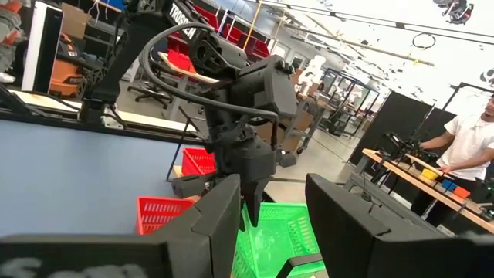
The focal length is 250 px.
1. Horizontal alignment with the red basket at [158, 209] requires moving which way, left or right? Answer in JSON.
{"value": "left"}
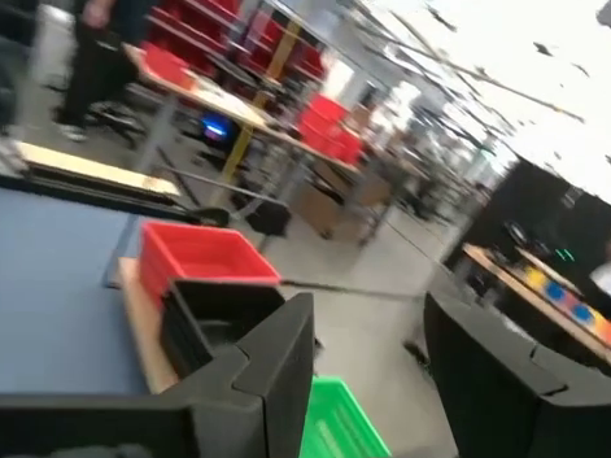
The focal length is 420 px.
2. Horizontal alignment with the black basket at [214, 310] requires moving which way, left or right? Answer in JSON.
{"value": "left"}
